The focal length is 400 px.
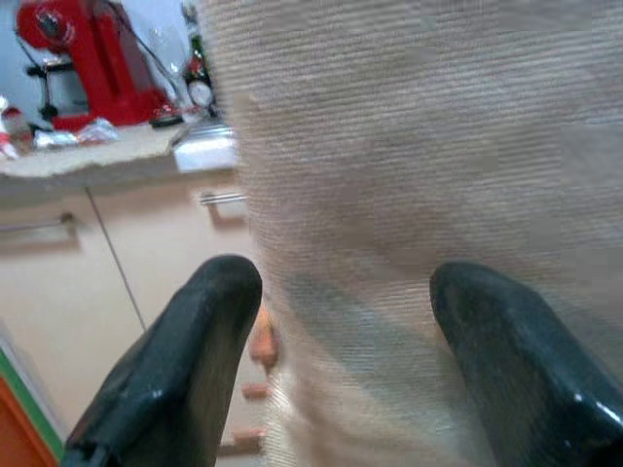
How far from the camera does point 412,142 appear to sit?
3.58 inches

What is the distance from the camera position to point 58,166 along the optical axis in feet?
2.145

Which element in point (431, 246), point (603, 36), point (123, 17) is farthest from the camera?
point (123, 17)

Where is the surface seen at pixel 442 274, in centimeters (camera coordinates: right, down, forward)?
(3.0, 1.0, 9.4)

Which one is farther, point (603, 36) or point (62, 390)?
point (62, 390)

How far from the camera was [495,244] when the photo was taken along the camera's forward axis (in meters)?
0.100

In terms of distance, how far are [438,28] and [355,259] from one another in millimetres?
60

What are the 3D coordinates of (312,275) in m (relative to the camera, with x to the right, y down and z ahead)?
(-0.001, 0.012, 0.117)

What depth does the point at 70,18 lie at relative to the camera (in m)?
0.831

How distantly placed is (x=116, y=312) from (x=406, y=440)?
0.809 m

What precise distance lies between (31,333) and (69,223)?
32.8 centimetres

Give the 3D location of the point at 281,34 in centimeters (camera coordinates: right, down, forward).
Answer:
(-0.8, -4.4, 8.5)

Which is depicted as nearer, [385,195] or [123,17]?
[385,195]

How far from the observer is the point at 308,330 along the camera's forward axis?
129 millimetres

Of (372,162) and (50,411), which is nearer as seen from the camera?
(372,162)

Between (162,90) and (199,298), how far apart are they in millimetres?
1013

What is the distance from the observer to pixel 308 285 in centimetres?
11.9

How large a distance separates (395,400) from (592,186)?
3.56 inches

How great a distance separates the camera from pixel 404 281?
11.2 cm

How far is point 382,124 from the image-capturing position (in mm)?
89

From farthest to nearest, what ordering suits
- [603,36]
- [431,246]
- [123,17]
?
[123,17]
[431,246]
[603,36]

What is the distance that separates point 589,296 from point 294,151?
8.7cm

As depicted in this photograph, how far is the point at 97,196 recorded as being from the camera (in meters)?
0.673
